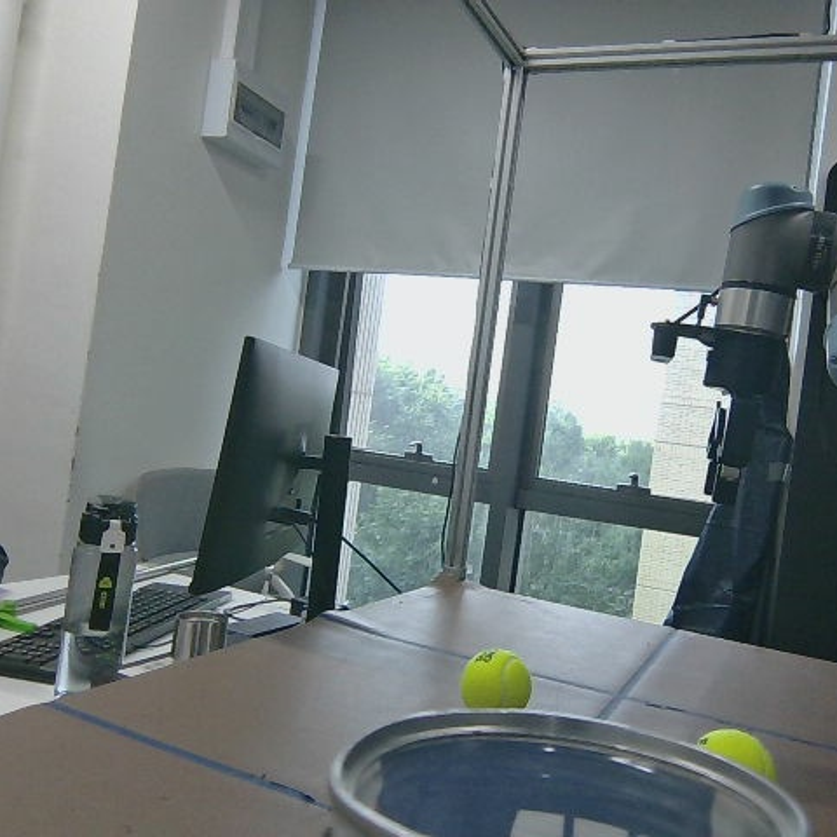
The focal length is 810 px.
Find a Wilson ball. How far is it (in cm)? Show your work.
Location: (494, 679)
Opposite edges: (462, 678), (529, 678)
Size in the image = 529 − 462 = 67 px
Actual size ≈ 6.1 cm
Depth = focal length × actual size ÷ size in the image = 810 × 6.1 ÷ 67 = 73.7 cm
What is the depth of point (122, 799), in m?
0.53
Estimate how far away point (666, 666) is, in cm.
104.3
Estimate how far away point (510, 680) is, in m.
0.74
